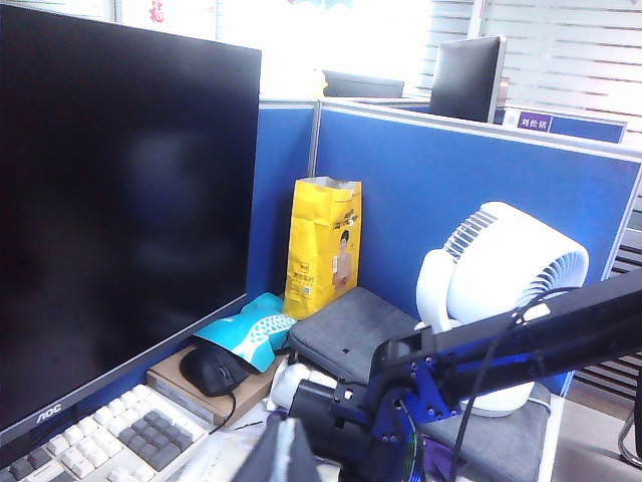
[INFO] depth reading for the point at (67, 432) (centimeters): 57
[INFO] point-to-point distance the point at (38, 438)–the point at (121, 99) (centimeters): 43
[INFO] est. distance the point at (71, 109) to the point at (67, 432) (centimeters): 41
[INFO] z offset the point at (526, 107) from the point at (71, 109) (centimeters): 154
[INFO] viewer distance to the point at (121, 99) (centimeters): 41
